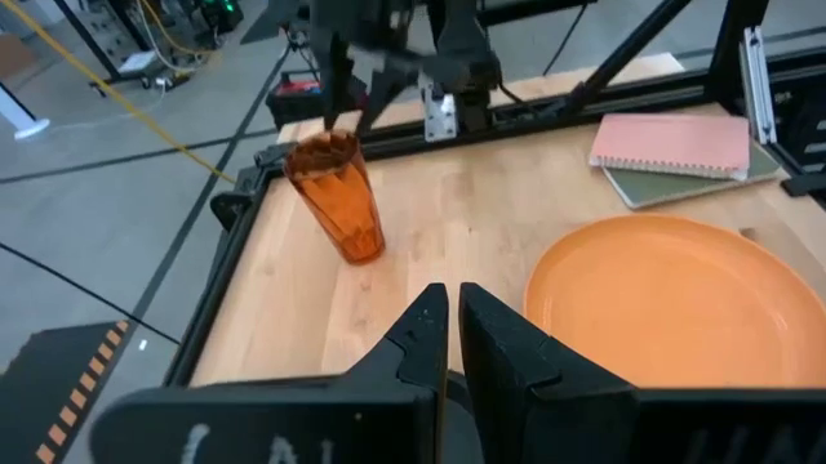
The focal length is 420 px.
With respect to the plate at <661, 294>, the cup is positioned to the left in the frame.
The vertical direction in the picture that takes the cup to the plate at <661, 294> is down.
